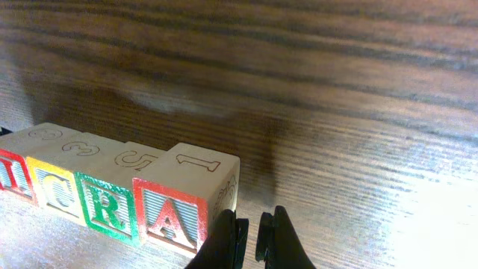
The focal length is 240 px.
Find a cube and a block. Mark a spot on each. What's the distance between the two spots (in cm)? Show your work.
Cube: at (105, 179), depth ≈ 9.5 cm
Block: at (184, 186), depth ≈ 8.5 cm
Difference in the image plane ≈ 3.4 cm
Depth difference = 9.5 - 8.5 = 1.0 cm
Total distance = sqrt(difference in the image plane^2 + depth difference^2) = sqrt(3.4^2 + 1.0^2) = 3.5 cm
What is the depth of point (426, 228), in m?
0.09
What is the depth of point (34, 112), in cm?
14.3
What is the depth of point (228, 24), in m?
0.08
